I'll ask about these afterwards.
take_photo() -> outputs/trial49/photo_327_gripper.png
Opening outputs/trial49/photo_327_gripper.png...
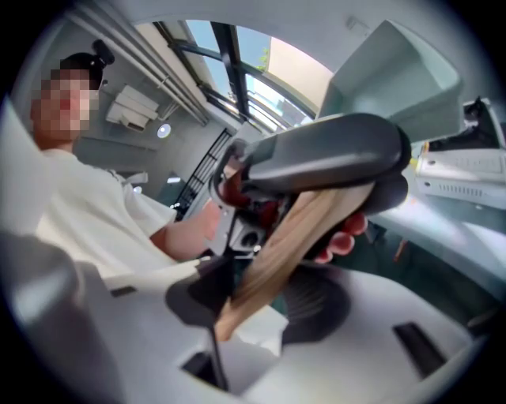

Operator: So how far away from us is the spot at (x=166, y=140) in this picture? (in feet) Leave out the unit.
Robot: 16.7
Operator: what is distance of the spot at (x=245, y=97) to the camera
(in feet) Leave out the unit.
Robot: 6.8
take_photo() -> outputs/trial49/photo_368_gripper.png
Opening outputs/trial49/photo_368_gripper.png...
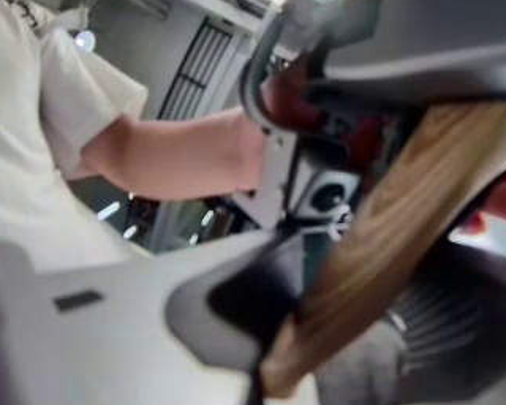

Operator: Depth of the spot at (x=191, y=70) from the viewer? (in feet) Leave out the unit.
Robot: 16.9
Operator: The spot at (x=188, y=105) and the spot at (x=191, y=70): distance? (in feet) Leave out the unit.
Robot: 2.7
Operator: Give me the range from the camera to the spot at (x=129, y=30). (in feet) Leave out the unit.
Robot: 16.6
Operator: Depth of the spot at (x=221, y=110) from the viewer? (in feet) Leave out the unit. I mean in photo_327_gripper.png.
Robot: 12.4
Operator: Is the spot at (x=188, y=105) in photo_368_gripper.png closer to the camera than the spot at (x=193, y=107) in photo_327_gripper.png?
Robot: no
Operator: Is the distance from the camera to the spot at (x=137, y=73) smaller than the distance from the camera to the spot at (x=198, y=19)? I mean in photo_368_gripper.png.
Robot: no
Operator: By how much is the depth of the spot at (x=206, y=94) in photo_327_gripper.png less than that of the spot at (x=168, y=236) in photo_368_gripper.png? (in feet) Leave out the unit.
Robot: 11.2
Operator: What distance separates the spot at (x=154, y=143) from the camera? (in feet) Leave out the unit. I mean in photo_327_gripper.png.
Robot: 14.7
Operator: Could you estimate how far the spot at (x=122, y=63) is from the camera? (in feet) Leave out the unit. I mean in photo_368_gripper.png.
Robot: 17.8
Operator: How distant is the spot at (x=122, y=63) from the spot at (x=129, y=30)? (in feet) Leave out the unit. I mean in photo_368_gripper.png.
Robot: 2.7
